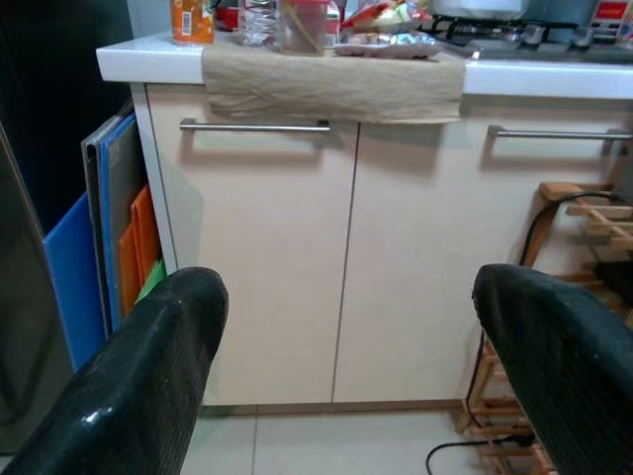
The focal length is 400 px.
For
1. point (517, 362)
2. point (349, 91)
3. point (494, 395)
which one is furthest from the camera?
point (494, 395)

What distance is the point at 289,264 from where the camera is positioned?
0.696 meters

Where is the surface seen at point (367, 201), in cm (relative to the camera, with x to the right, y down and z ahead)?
(7.5, -5.7, 63.6)

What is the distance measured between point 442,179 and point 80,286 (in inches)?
20.95

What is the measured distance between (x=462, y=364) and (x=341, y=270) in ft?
1.231

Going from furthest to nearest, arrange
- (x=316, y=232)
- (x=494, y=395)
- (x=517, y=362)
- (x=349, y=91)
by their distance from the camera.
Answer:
1. (x=494, y=395)
2. (x=316, y=232)
3. (x=349, y=91)
4. (x=517, y=362)

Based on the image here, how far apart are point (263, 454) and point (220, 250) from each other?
0.465 metres

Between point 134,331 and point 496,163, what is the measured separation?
2.062 ft

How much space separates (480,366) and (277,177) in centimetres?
55.3

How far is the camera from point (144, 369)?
6.1 centimetres

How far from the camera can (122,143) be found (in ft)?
1.710

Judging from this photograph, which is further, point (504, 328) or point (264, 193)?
point (264, 193)

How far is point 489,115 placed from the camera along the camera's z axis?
0.567 m

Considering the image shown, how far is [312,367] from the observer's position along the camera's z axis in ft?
2.786

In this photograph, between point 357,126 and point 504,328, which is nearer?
point 504,328

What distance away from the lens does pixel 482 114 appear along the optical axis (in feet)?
1.854

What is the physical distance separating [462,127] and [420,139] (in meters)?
0.060

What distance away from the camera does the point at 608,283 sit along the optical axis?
0.673 m

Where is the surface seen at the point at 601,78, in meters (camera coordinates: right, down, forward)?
(0.383, -0.216, 0.547)

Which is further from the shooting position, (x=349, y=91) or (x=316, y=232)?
(x=316, y=232)

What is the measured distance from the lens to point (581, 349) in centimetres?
6.4

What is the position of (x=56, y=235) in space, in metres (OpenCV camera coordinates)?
(-0.304, -0.003, 0.464)

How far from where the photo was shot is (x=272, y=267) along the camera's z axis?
0.698 m
